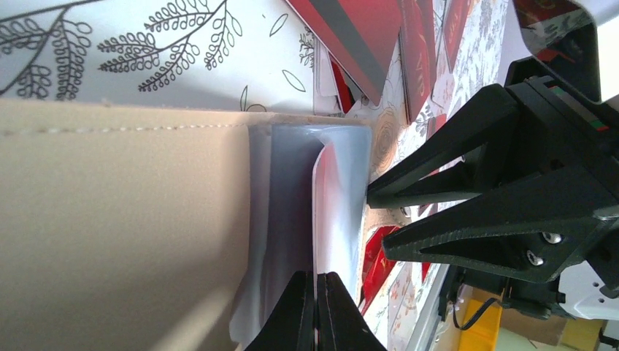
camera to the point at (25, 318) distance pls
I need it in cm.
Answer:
5 cm.
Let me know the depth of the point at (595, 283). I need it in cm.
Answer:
38 cm.
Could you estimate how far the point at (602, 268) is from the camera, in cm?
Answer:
13 cm.
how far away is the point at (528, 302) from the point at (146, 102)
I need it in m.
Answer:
0.53 m.
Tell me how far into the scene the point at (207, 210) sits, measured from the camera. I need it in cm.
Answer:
8 cm.
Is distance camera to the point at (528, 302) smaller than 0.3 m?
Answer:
No.
